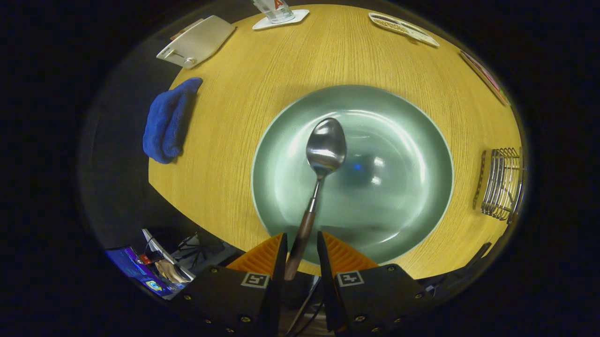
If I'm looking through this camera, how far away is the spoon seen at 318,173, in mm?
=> 152 mm
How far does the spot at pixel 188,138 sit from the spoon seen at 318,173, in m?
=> 0.253 m
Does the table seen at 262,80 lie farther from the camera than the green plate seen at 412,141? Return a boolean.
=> true
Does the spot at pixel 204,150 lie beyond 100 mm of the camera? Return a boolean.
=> true
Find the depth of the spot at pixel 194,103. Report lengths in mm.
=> 213 mm
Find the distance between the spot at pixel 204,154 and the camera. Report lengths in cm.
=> 21.2 cm
